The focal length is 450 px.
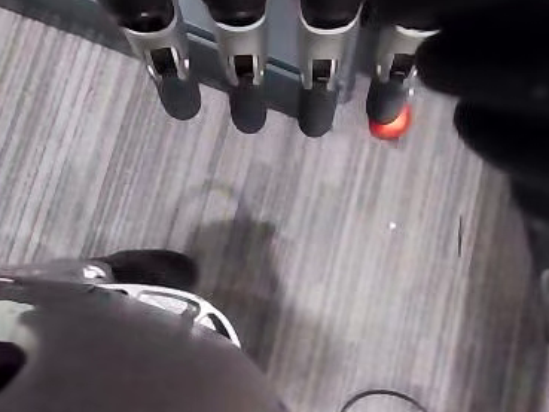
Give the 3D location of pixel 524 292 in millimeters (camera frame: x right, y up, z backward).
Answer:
(386, -133, -673)

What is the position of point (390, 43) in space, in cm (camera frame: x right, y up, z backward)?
(3.3, 4.6, -12.9)

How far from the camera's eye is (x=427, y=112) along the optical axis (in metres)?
0.657

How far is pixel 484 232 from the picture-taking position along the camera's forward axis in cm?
66.3

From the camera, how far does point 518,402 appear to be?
2.164 ft

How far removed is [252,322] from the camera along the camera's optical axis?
58.5 cm

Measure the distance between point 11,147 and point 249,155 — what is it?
0.911 ft

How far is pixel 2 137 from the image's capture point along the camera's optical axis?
0.547 metres

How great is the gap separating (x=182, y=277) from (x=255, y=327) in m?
0.115

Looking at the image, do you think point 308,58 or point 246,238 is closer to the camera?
point 308,58

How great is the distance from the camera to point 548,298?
0.084m

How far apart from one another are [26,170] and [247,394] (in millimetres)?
505

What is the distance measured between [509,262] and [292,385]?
378 millimetres

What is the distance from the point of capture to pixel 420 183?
2.121ft

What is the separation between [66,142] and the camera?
1.840 ft

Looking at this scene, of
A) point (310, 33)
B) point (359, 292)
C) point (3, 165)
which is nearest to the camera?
point (310, 33)

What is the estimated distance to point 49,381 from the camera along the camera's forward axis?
0.358 ft

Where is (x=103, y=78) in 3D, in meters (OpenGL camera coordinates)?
(-0.208, 0.155, -0.576)

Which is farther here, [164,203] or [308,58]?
[164,203]

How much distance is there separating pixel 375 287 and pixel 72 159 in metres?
0.424

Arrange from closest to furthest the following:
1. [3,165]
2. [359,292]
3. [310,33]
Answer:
1. [310,33]
2. [3,165]
3. [359,292]

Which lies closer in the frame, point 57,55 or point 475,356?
point 57,55

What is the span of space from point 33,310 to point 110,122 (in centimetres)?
46.3
